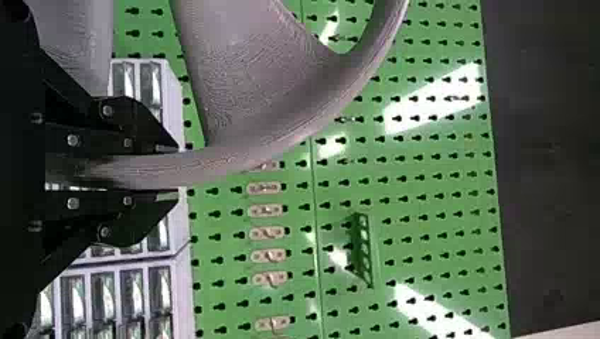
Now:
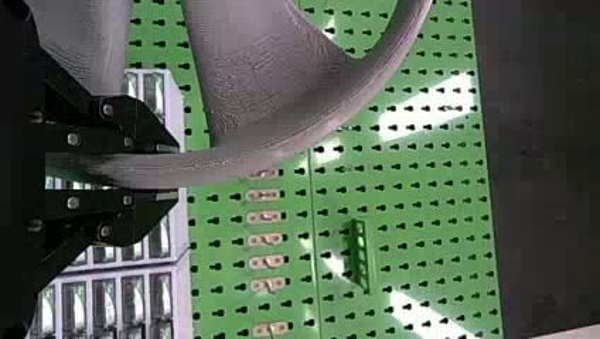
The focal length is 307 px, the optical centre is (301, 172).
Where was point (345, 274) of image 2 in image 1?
[348, 268]
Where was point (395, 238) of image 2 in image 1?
[399, 231]
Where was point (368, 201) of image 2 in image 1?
[371, 194]
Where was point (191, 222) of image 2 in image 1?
[192, 215]
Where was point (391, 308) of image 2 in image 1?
[394, 302]
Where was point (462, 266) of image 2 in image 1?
[467, 260]
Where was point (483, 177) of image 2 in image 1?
[490, 169]
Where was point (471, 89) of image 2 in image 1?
[478, 78]
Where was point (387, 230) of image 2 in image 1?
[390, 224]
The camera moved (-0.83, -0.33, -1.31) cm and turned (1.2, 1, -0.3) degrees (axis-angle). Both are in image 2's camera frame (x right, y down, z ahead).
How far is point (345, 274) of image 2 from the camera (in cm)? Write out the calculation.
Match in image 1: (348, 268)
Lens distortion: small
Without the rotation = (348, 268) rotated by (-1.2, -1, 0.3) degrees = (342, 275)
Shift in x = 342 - 345 = -3 px, too small to triangulate
Estimated depth ≈ 71.1 cm
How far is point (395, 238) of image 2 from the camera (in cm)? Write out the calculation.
Match in image 1: (399, 231)
Lens distortion: small
Without the rotation = (399, 231) rotated by (-1.2, -1, 0.3) degrees = (393, 238)
Shift in x = 393 - 395 = -2 px, too small to triangulate
Estimated depth ≈ 73.6 cm
